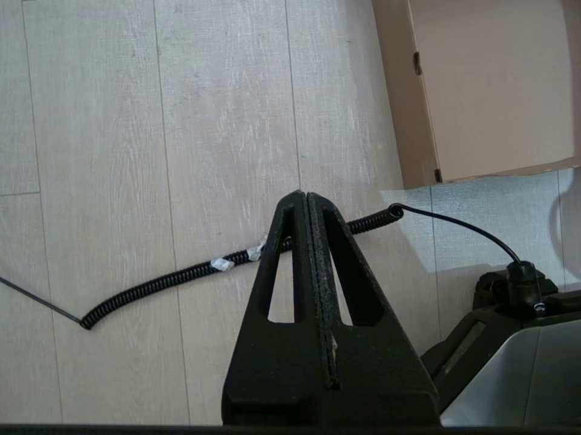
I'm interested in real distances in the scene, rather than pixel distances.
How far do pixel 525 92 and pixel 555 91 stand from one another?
0.05 m

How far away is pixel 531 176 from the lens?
64.3cm

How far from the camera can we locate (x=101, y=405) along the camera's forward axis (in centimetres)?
60.9

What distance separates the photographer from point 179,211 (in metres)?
0.62

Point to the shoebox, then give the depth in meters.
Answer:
(495, 91), 0.634 meters

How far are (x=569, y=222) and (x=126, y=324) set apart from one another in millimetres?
727

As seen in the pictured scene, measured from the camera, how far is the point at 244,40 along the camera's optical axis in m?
0.62

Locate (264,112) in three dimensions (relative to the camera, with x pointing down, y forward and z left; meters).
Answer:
(-0.166, 0.625, 0.043)

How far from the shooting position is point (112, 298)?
597mm

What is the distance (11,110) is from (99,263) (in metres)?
0.28

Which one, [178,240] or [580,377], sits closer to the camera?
[580,377]

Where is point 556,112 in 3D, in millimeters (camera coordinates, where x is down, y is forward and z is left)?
(-166, 640, -418)

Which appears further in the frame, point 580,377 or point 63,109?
point 63,109

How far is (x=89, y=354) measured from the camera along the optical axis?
608 mm

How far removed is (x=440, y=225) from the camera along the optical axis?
638mm

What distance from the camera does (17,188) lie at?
59.7cm

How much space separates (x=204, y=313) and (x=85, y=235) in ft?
0.74
